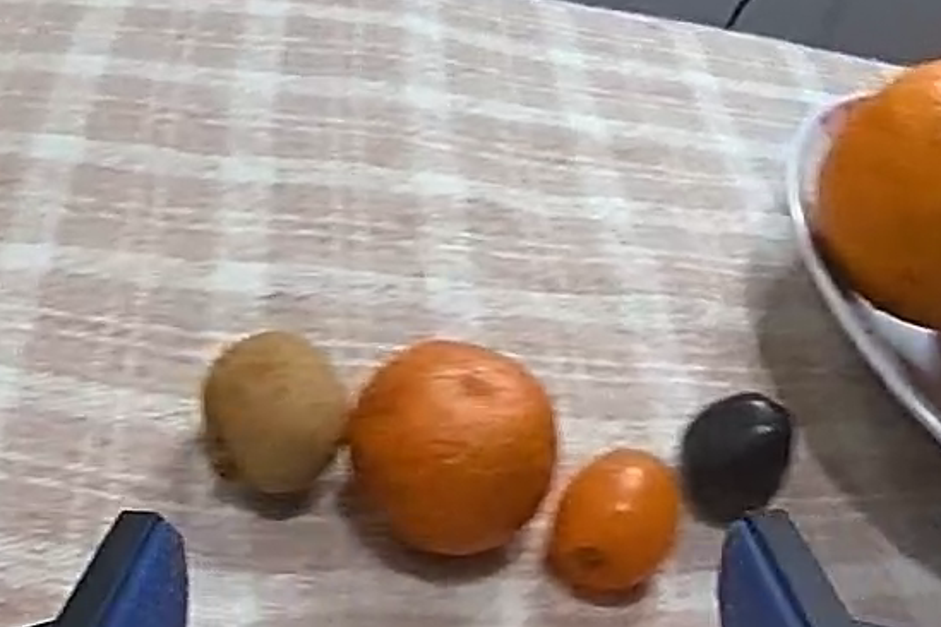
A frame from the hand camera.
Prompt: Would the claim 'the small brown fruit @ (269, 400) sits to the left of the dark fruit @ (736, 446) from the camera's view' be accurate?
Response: Yes

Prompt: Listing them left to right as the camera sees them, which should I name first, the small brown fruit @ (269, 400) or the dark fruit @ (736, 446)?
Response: The small brown fruit

